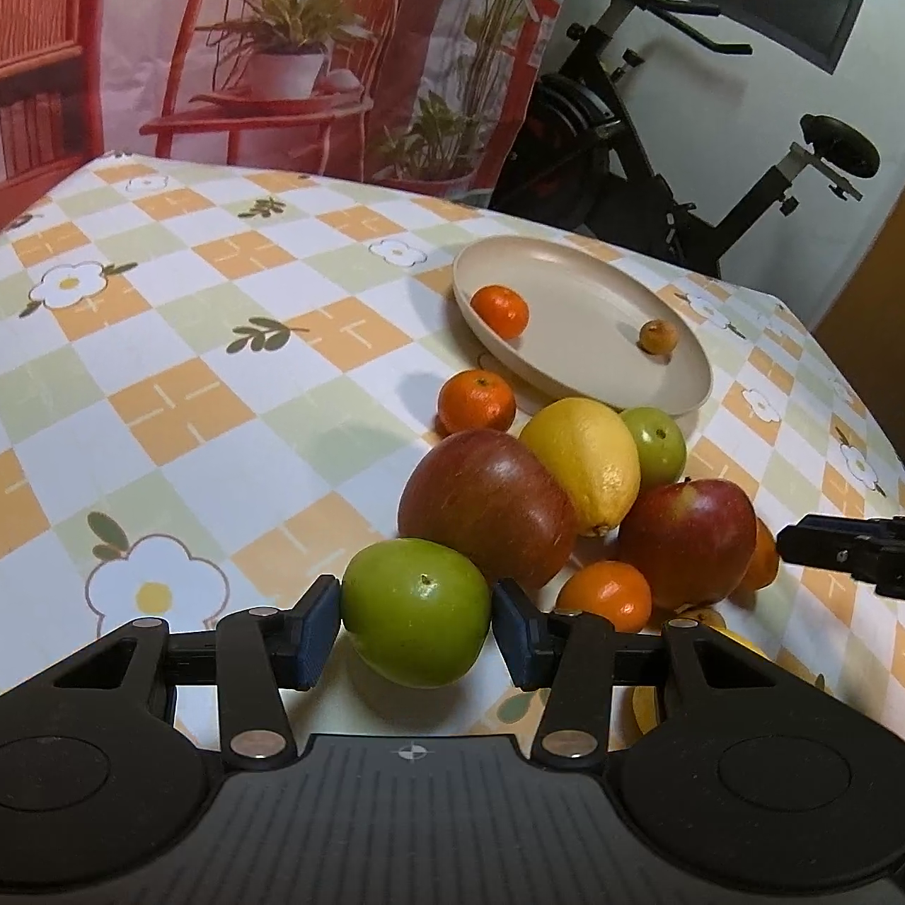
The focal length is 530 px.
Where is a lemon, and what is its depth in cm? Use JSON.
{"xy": [584, 463], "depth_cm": 21.1}
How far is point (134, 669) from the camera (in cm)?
7.5
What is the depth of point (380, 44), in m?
0.741
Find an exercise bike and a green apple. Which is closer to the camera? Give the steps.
Exercise bike: pixel (650, 204), depth ≈ 105.3 cm
Green apple: pixel (417, 612), depth ≈ 13.5 cm
Compare the depths: 13.5 < 105.3
Closer to the camera: green apple
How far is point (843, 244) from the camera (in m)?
1.004
